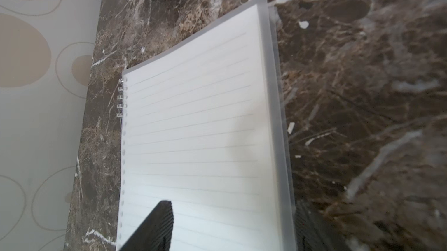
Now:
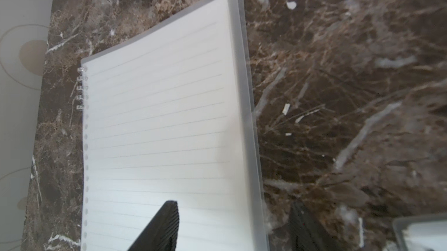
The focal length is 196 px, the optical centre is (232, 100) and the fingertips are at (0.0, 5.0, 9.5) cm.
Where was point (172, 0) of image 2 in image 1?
[193, 20]
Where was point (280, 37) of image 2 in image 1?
[292, 56]
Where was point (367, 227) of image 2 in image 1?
out of view
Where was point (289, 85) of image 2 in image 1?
[300, 106]
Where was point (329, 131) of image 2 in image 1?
[341, 157]
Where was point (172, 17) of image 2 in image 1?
[198, 32]
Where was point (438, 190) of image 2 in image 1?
out of view
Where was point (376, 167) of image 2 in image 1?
[392, 201]
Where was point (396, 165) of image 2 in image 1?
[415, 201]
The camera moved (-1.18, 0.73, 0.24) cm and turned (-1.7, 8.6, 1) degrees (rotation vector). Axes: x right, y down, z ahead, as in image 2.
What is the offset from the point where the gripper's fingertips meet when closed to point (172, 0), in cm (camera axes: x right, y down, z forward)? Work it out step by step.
Same point in image 1: (193, 20)
Lens distortion: small
Without the rotation = (193, 20) rotated by (1.7, -8.6, -1) degrees = (159, 10)
Parallax in x = 159 - 172 = -13 px
Pixels from centre = 159 - 232 = -73 px
Depth = (focal length * move right - pixels from centre * move ahead) / parallax = (196 * (-1.18) - (-73) * 0.24) / (-13) = (-231.28 - (-17.52)) / (-13) = -213.76 / (-13) = 16.4 cm
Right of the camera ≈ -5.0 cm
Down from the camera ≈ -7.9 cm
From the fingertips = (right, down, depth) - fingertips = (-5.0, -7.9, 16.4) - (0.0, 5.0, 9.5) = (-5.0, -12.9, 6.9) cm
Would the fingertips close on that exact spot? no
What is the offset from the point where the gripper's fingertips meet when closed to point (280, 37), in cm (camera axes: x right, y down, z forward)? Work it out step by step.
Same point in image 1: (292, 56)
Lens distortion: small
Without the rotation = (292, 56) rotated by (1.7, -8.6, -1) degrees = (261, 51)
Parallax in x = 261 - 280 = -19 px
Pixels from centre = 261 - 232 = 29 px
Depth = (focal length * move right - pixels from centre * move ahead) / parallax = (196 * (-1.18) - 29 * 0.24) / (-19) = (-231.28 - 6.96) / (-19) = -238.24 / (-19) = 12.5 cm
Right of the camera ≈ 3.1 cm
Down from the camera ≈ -3.8 cm
From the fingertips = (right, down, depth) - fingertips = (3.1, -3.8, 12.5) - (0.0, 5.0, 9.5) = (3.1, -8.8, 3.0) cm
Would the fingertips close on that exact spot? no
